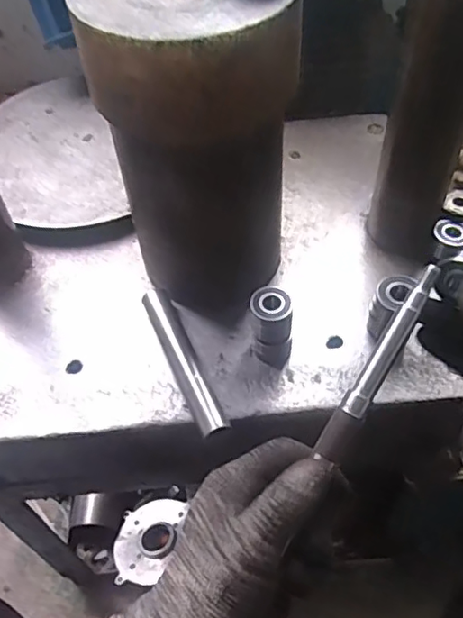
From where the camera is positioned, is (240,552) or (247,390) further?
(247,390)

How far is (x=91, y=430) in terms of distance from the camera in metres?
0.468

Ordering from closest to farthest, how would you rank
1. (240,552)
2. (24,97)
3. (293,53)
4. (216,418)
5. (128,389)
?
1. (240,552)
2. (293,53)
3. (216,418)
4. (128,389)
5. (24,97)

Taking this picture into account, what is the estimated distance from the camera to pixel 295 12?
36.2cm

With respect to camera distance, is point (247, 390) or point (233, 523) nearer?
point (233, 523)

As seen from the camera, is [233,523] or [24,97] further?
[24,97]

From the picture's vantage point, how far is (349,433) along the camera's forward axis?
80.4 cm

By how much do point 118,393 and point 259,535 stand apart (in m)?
0.224

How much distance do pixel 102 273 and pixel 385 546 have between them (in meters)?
0.532

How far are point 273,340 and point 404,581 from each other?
0.477m

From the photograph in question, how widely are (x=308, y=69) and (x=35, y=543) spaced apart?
0.696 m

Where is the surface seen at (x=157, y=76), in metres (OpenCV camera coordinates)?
(-0.044, -0.136, 0.348)

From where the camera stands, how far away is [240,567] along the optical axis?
29.0cm

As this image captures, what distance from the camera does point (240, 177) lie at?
17.00 inches

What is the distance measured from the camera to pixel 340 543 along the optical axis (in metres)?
0.799

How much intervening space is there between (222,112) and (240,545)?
0.840ft

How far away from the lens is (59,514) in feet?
2.889

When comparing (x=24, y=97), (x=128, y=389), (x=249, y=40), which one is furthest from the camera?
(x=24, y=97)

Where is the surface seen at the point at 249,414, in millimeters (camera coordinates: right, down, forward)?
(14, 85, 468)

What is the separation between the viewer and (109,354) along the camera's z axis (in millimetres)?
511

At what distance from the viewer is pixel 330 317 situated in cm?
52.8

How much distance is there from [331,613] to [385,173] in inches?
23.33

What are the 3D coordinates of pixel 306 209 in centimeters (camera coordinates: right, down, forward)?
(7.8, -10.3, 60.9)
